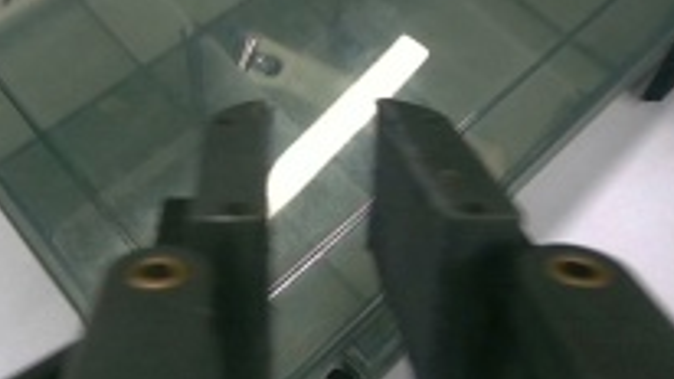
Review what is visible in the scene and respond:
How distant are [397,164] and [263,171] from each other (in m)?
0.017

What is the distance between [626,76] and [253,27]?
0.261ft

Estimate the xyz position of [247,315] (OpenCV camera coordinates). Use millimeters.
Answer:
(-10, 14, 80)

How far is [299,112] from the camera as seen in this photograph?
0.143m

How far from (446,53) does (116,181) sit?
0.074 metres

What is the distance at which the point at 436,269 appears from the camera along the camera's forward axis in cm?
7.7

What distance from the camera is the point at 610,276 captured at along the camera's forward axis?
7.1cm

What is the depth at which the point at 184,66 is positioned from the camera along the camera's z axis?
0.477 ft

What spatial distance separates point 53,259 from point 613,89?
116 millimetres

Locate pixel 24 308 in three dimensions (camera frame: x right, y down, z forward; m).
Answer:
(-0.073, 0.028, 0.162)

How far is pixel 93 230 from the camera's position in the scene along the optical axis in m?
0.125

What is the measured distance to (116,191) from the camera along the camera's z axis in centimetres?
13.0

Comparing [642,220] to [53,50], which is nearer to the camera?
[53,50]

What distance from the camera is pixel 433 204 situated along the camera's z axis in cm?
7.8

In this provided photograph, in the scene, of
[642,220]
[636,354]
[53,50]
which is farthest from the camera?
[642,220]

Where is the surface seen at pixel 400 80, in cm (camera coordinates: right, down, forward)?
(1.3, -2.3, 15.0)

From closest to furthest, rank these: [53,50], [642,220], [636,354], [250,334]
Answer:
[636,354] → [250,334] → [53,50] → [642,220]

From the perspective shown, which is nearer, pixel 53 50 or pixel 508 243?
pixel 508 243

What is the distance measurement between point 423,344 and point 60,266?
0.062 metres

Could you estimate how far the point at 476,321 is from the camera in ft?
0.256

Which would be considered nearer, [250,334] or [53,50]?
[250,334]

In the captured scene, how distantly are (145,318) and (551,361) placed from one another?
0.036 metres

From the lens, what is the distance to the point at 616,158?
0.640 ft
